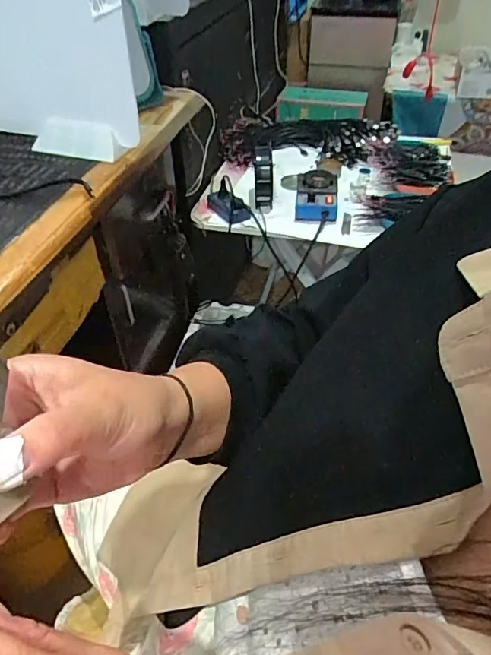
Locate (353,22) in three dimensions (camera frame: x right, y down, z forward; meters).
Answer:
(0.412, -1.160, 1.815)

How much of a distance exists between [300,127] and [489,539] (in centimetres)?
130.3

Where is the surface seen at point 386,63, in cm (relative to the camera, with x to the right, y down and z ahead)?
(55.5, -103.9, 188.0)

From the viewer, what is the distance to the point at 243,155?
4.201ft

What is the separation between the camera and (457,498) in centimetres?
21.7

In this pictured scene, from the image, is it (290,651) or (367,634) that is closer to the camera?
(367,634)

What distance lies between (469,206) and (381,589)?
0.235 m

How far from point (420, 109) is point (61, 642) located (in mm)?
1730

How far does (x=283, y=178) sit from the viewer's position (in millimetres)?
1214

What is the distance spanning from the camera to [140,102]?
82.9cm

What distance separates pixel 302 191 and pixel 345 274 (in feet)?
2.514

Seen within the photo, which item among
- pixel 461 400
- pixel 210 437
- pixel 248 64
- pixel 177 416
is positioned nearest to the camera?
pixel 461 400

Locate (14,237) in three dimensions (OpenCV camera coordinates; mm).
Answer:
(-263, -103, 554)

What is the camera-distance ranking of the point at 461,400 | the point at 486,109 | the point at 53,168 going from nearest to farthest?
the point at 461,400 → the point at 53,168 → the point at 486,109

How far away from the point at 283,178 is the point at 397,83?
0.702m

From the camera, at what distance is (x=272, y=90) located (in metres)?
1.746

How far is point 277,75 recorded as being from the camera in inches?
68.20

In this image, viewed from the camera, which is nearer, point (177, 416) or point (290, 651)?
point (290, 651)

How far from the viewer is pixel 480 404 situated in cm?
19.4

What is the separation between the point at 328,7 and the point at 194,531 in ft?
6.599

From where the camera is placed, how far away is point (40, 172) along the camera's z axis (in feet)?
2.174

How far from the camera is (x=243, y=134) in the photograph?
4.153 feet

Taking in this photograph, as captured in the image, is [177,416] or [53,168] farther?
[53,168]
